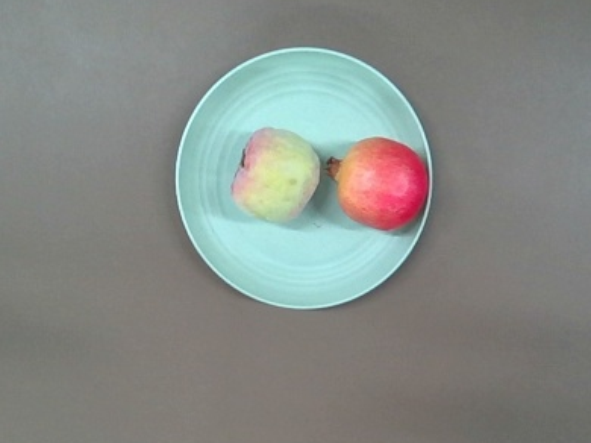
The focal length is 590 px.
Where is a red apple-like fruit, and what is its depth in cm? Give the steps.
Location: (382, 176)
Edge pixels: (340, 204), (423, 162)
Size in pixels = √((423 - 340)² + (204 - 162)²) = 93 px
Real size ≈ 7.7 cm
Distance = focal length × real size / size in pixels = 590 × 7.7 / 93 = 48.8 cm
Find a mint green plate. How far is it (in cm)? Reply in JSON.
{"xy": [322, 260], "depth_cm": 55.1}
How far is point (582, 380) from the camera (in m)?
0.575
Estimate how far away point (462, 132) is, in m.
0.527
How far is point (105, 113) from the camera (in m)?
0.532
